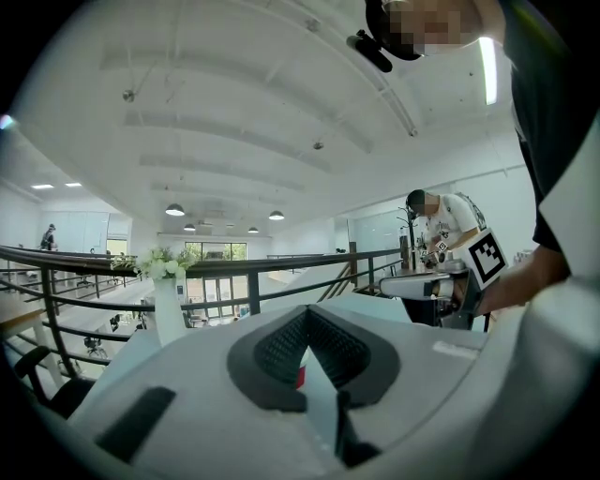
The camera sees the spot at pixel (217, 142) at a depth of 2.7m.
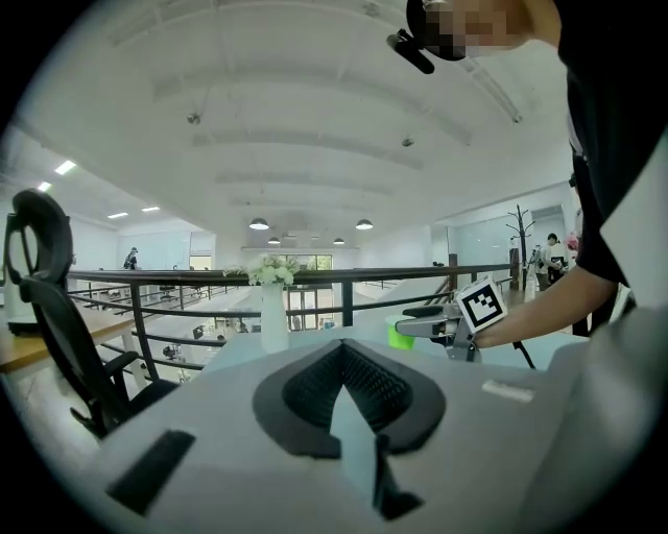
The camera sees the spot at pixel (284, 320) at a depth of 0.5m.
